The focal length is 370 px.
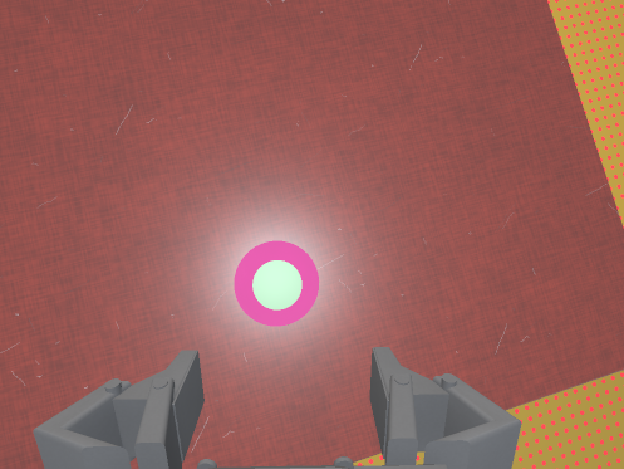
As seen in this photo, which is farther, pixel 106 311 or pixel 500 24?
pixel 500 24

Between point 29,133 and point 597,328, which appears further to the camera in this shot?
point 597,328

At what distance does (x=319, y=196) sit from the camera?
37.1cm

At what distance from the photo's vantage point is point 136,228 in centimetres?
35.0

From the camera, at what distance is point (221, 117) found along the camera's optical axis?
37.0 cm

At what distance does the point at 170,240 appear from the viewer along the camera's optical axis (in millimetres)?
352

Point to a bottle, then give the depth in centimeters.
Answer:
(276, 283), 22.5 centimeters

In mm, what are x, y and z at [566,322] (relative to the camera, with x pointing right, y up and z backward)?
(262, -91, -384)

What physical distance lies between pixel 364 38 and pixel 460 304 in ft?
0.963

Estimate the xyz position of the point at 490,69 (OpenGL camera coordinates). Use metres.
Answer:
(0.193, 0.178, -0.405)

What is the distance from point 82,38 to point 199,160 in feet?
0.544

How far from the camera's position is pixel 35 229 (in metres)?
0.341

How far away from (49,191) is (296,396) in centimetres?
30.1

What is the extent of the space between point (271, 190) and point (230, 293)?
108 mm

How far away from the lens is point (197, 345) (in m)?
0.345

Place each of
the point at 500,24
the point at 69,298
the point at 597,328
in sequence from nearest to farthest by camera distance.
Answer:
the point at 69,298, the point at 597,328, the point at 500,24

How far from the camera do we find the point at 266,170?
1.210 feet

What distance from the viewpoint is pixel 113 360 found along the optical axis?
336mm
